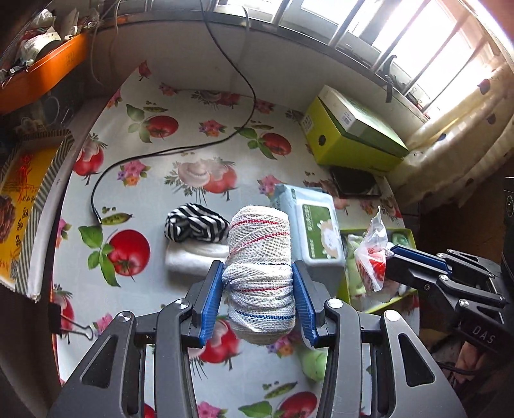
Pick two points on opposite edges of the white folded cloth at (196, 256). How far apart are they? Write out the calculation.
Real size ≈ 4.6 cm
Edges: (196, 240), (197, 276)
Size in pixels = √((197 − 196)² + (276 − 240)²) = 36 px
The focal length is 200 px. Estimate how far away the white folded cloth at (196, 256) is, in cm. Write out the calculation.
Depth = focal length × real size ÷ size in pixels = 200 × 4.6 ÷ 36 = 25.6 cm
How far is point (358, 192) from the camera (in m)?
0.42
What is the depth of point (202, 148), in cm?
34.1
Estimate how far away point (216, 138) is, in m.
0.36
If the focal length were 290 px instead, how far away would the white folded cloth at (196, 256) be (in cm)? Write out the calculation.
Depth = focal length × real size ÷ size in pixels = 290 × 4.6 ÷ 36 = 37.1 cm
